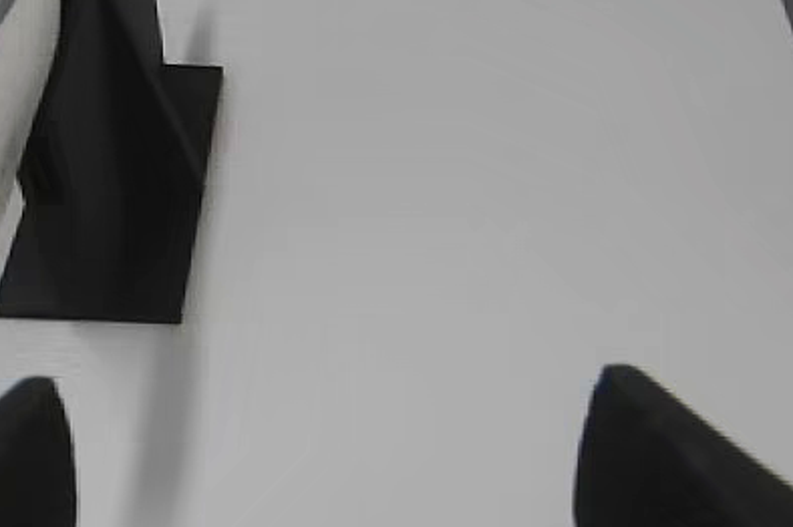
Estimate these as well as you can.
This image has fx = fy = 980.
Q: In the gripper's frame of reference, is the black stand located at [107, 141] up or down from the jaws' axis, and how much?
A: down 4.9 cm
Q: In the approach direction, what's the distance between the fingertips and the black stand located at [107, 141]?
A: 26.9 cm
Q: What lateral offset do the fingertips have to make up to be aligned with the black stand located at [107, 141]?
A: left 8.3 cm
